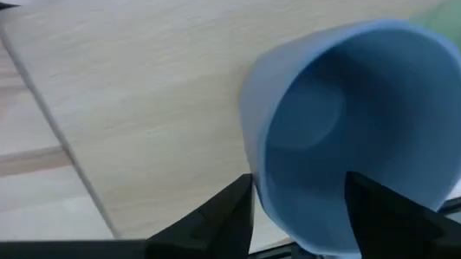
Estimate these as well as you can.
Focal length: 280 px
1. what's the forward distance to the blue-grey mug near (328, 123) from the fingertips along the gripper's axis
3.7 inches
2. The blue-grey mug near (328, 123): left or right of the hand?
right
